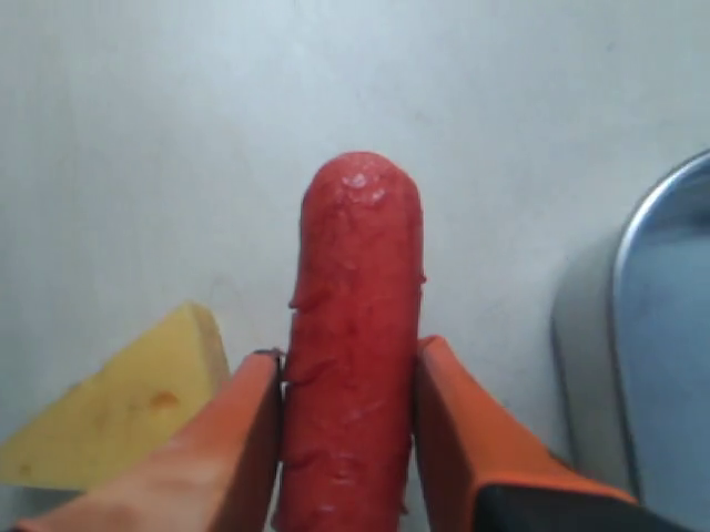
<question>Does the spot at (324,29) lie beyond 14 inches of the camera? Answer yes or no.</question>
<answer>no</answer>
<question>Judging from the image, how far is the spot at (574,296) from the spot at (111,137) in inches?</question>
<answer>6.3 inches</answer>
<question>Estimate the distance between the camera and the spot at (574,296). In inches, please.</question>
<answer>6.5 inches</answer>
